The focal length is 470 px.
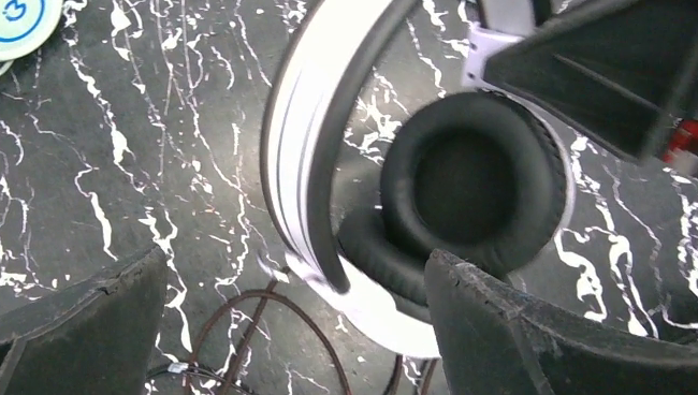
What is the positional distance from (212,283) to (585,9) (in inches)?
12.72

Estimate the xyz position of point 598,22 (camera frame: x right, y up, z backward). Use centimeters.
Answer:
(9.1, 6.4, -17.9)

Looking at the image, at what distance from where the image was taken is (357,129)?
0.413 metres

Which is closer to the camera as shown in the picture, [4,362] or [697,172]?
[4,362]

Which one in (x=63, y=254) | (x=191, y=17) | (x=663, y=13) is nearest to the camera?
(x=663, y=13)

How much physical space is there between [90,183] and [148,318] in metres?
0.300

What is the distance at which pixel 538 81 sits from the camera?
0.208 metres

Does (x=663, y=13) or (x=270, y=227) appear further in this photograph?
(x=270, y=227)

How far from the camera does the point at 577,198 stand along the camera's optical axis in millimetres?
442

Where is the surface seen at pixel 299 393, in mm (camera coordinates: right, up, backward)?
(-43, -168, -393)

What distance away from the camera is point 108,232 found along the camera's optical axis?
14.75 inches

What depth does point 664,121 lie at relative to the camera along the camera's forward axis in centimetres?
17.3

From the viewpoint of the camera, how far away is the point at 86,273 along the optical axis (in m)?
0.370

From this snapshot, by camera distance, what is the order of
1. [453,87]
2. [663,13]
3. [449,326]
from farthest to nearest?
[453,87]
[663,13]
[449,326]

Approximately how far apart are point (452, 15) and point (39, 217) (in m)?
0.404

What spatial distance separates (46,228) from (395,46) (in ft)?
1.120

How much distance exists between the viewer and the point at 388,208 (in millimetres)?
264

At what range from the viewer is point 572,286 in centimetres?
43.6

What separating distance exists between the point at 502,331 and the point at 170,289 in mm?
341

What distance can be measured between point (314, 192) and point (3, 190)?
0.353 metres

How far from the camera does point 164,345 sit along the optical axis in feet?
1.237

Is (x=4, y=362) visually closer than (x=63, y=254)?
Yes

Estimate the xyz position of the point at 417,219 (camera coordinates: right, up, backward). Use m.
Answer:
(0.036, -0.012, -0.258)
